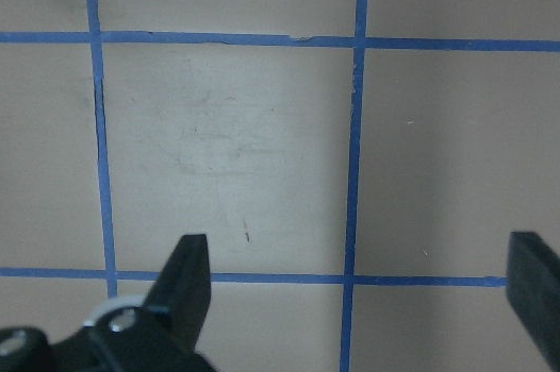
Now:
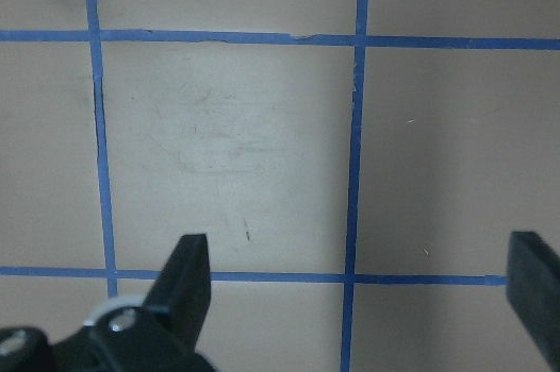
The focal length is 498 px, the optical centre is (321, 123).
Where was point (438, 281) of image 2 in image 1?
[437, 282]
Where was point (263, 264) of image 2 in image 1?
[263, 265]
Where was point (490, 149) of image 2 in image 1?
[489, 150]
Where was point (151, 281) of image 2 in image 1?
[151, 281]
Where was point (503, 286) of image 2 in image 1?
[502, 287]
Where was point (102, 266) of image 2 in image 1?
[102, 267]
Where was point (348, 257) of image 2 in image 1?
[347, 258]
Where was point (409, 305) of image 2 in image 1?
[408, 306]
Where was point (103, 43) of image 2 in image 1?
[104, 44]
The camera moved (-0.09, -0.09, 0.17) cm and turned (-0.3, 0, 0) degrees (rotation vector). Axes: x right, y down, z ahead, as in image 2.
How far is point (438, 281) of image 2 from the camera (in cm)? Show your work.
In image 1: (437, 282)
Lens distortion: small
Corrected for the turn = (437, 282) rotated by (0.3, 0, 0) degrees = (437, 279)
Parallax in y = 279 - 281 = -2 px, too small to triangulate
Depth ≈ 50.5 cm
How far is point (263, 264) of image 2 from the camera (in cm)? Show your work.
In image 1: (263, 265)
Lens distortion: small
Corrected for the turn = (263, 265) rotated by (0.3, 0, 0) degrees = (263, 262)
Parallax in y = 262 - 264 = -2 px, too small to triangulate
Depth ≈ 50.0 cm
